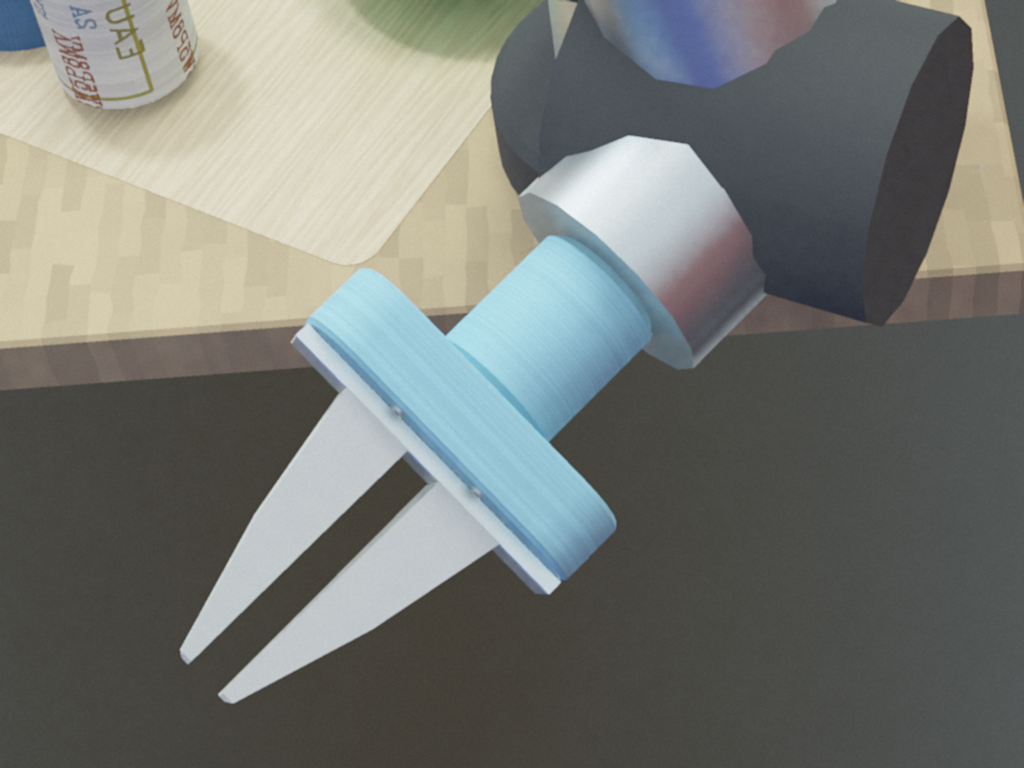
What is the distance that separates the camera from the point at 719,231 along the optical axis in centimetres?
71.8

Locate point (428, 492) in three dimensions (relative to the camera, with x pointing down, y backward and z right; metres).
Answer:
(0.033, -0.718, -0.025)

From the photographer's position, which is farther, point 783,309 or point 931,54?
point 783,309

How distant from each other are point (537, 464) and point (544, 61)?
27.1 centimetres

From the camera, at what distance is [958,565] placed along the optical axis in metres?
1.61

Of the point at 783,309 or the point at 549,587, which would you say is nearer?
the point at 549,587

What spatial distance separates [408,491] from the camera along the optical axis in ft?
5.58

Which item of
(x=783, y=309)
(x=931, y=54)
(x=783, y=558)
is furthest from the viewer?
(x=783, y=558)

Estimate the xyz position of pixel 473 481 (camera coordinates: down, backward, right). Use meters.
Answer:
(0.029, -0.711, -0.011)

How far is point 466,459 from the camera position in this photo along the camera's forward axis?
2.327ft

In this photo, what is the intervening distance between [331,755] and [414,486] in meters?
0.22

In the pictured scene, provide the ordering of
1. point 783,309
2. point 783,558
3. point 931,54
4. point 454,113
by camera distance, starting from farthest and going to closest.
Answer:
point 783,558 > point 454,113 > point 783,309 > point 931,54

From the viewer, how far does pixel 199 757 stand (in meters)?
1.58

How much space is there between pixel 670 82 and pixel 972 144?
252 mm

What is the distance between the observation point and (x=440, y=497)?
718 millimetres

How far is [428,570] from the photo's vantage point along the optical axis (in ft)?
2.36

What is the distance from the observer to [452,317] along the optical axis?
913 mm

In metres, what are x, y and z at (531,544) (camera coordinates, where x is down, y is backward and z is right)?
(0.048, -0.716, 0.006)

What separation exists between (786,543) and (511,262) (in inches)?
29.87

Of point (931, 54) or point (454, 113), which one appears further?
point (454, 113)

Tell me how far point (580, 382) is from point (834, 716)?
0.88 m

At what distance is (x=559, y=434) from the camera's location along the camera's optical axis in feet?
5.64

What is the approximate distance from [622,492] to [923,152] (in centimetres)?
95.7
